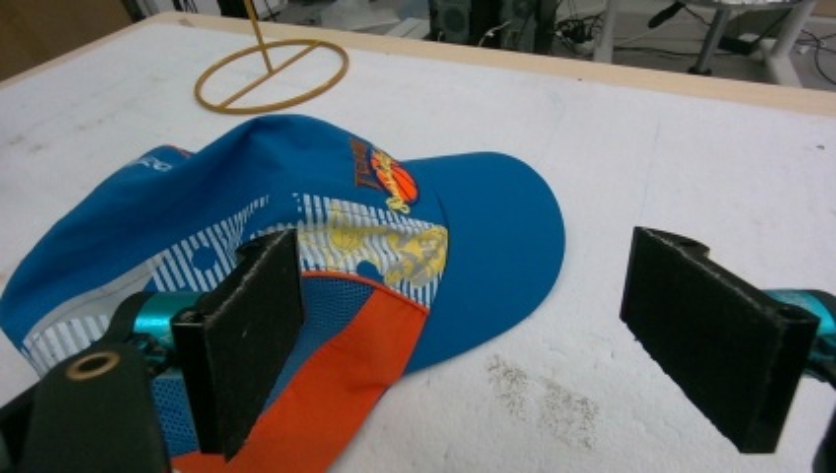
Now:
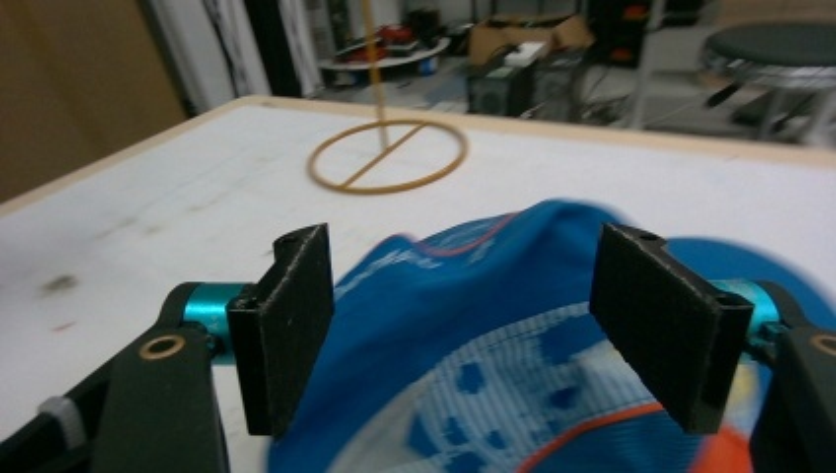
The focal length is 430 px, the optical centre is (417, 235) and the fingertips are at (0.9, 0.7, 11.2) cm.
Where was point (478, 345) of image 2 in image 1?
[207, 235]
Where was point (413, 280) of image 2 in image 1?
[123, 177]
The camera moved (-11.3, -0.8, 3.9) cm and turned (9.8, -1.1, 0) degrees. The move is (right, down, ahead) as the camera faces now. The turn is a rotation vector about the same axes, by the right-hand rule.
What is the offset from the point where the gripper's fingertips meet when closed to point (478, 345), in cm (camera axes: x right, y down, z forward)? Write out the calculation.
Match in image 1: (207, 235)
Lens distortion: small
With the camera's turn undone = (207, 235) rotated by (-9.8, 1.1, 0) degrees = (214, 309)
Parallax in x = 214 − 478 = -264 px
Pixels from centre = 214 − 417 = -203 px
Depth = (focal length × move right − pixels from centre × move ahead) ÷ parallax = (430 × (-11.3) − (-203) × 3.9) ÷ (-264) = (-4859 − (-791.7)) ÷ (-264) = -4067.3 ÷ (-264) = 15.4 cm
Right of the camera = (x − centre x) × depth ÷ focal length = (478 − 417) × 15.4 ÷ 430 = 2.2 cm
Down from the camera = (y − centre y) × depth ÷ focal length = (345 − 235) × 15.4 ÷ 430 = 3.9 cm
From the fingertips = (right, down, depth) − fingertips = (2.2, 3.9, 15.4) − (0.9, 0.7, 11.2) = (1.3, 3.2, 4.2) cm
Between the fingers? no
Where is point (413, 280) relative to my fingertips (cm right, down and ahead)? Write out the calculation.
Match in image 1: (123, 177)
Lens distortion: small
With the camera's turn undone = (123, 177) rotated by (-9.8, 1.1, 0) degrees = (137, 251)
Parallax in x = 137 − 413 = -276 px
Pixels from centre = 137 − 417 = -280 px
Depth = (focal length × move right − pixels from centre × move ahead) ÷ parallax = (430 × (-11.3) − (-280) × 3.9) ÷ (-276) = (-4859 − (-1092)) ÷ (-276) = -3767 ÷ (-276) = 13.6 cm
Right of the camera = (x − centre x) × depth ÷ focal length = (413 − 417) × 13.6 ÷ 430 = -0.1 cm
Down from the camera = (y − centre y) × depth ÷ focal length = (280 − 235) × 13.6 ÷ 430 = 1.4 cm
From the fingertips = (right, down, depth) − fingertips = (-0.1, 1.4, 13.6) − (0.9, 0.7, 11.2) = (-1.0, 0.7, 2.4) cm
Between the fingers? no
